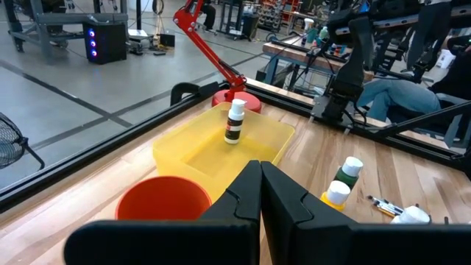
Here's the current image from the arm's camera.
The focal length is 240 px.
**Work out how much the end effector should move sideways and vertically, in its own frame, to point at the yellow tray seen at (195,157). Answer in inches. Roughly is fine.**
left: 4 inches and down: 6 inches

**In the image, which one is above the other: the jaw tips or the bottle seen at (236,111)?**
the bottle seen at (236,111)

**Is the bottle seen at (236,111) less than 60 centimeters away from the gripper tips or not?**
yes

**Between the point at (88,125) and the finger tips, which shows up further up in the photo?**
the point at (88,125)

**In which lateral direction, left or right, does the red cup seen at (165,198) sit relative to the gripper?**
left

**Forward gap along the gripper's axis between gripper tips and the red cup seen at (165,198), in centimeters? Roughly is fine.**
13 centimeters

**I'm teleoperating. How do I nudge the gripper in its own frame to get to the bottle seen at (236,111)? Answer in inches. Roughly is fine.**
left: 1 inch, down: 3 inches and forward: 15 inches

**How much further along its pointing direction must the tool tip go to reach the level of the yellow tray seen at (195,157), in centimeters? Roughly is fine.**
34 centimeters

